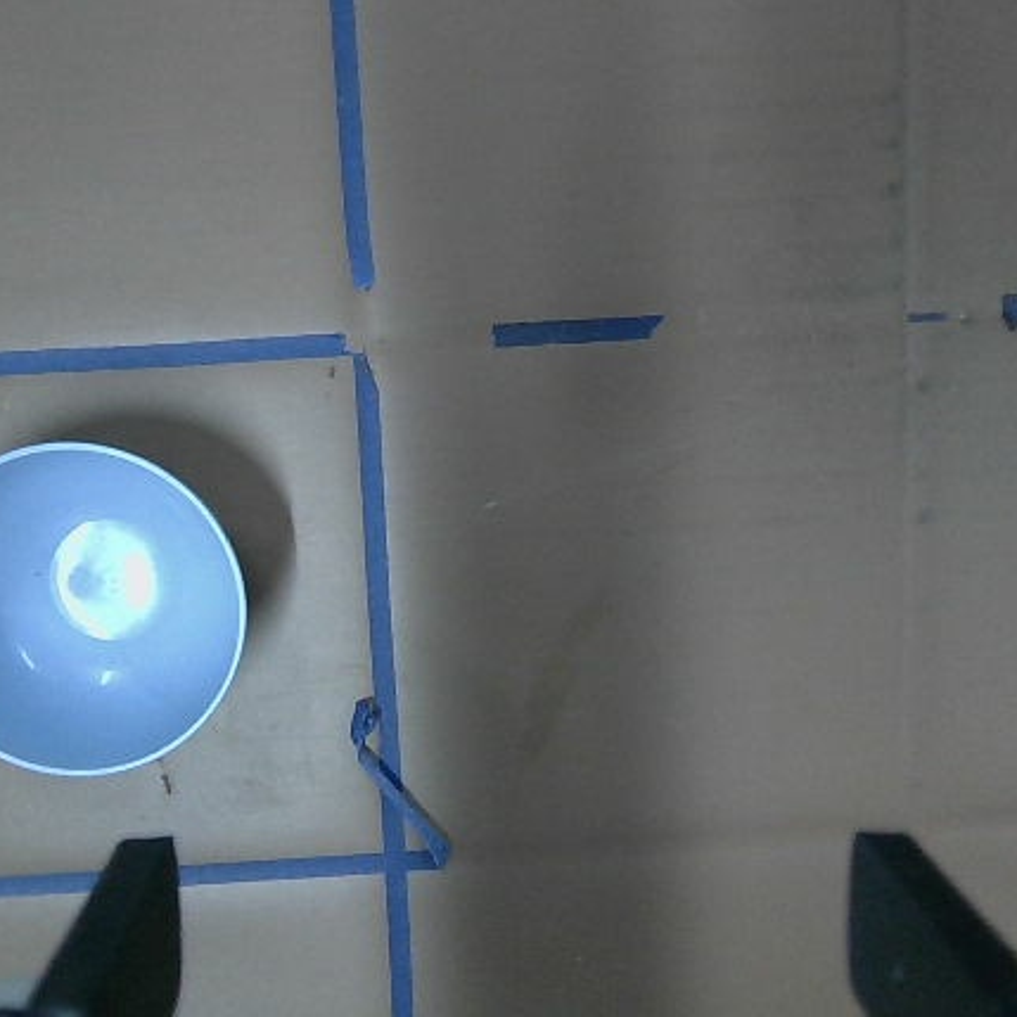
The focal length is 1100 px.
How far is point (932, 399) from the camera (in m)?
0.481
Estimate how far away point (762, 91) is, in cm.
46.3
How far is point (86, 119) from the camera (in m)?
0.459
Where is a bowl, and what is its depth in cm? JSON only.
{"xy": [74, 589], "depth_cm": 48.3}
